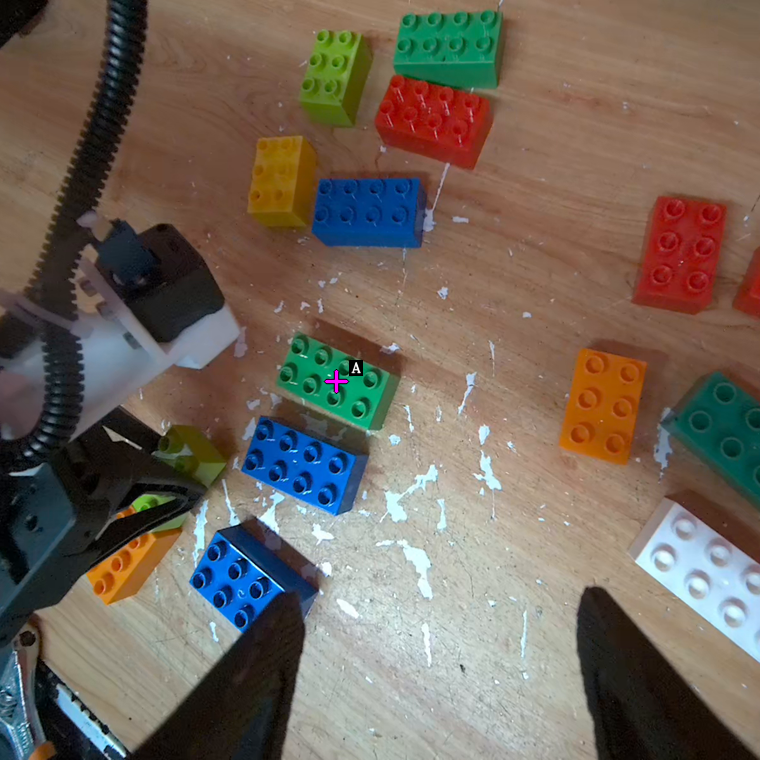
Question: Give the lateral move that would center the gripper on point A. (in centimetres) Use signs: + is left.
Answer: 6.2

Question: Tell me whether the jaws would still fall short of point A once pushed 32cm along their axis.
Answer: Nope

